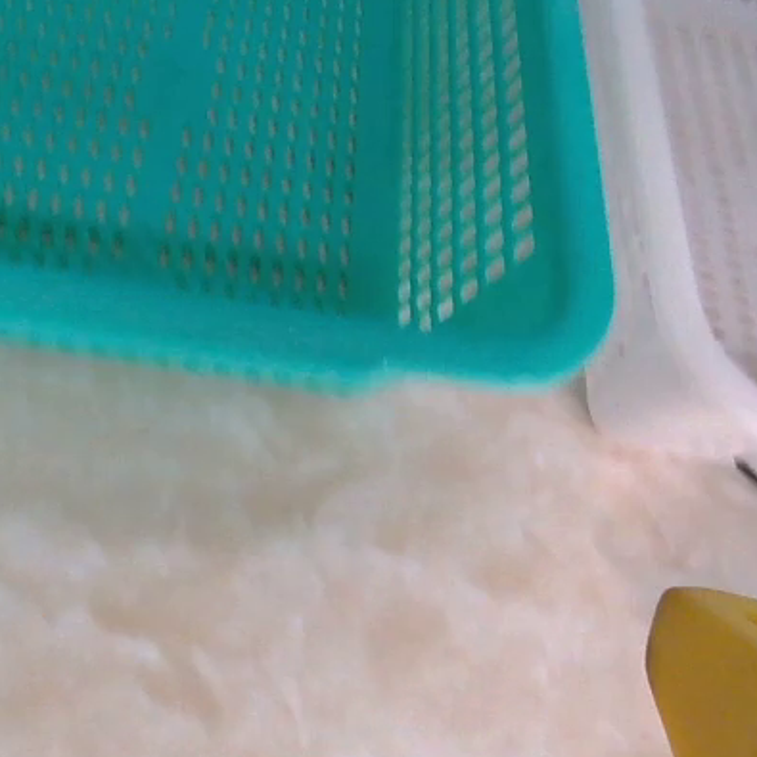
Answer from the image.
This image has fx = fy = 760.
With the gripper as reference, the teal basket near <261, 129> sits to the left.
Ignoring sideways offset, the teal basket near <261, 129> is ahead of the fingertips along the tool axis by 10.5 in.
